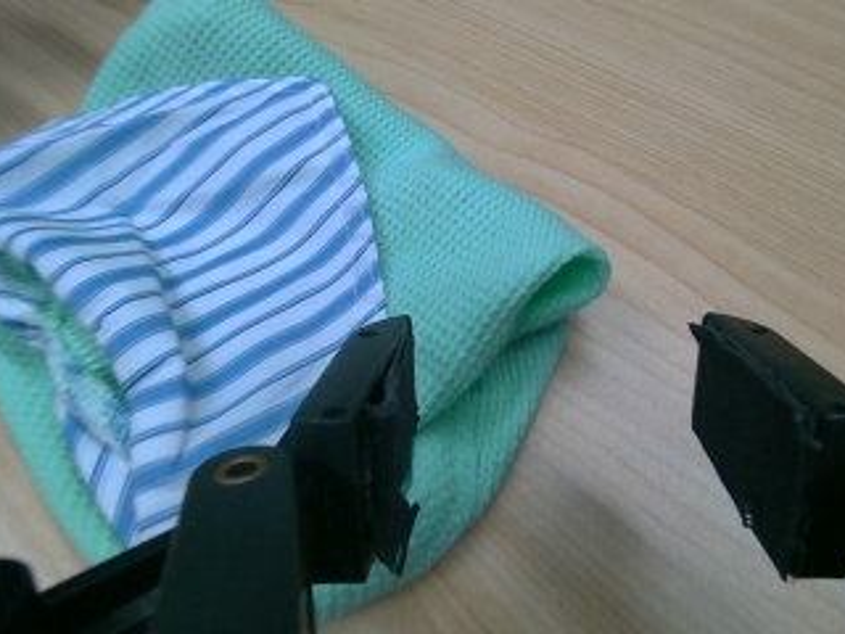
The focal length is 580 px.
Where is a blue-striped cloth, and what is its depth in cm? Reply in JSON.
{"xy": [159, 225], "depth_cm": 15.3}
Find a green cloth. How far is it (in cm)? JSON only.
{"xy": [492, 270], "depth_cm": 13.0}
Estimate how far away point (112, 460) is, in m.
0.12
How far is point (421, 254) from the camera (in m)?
0.14
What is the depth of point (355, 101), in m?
0.16
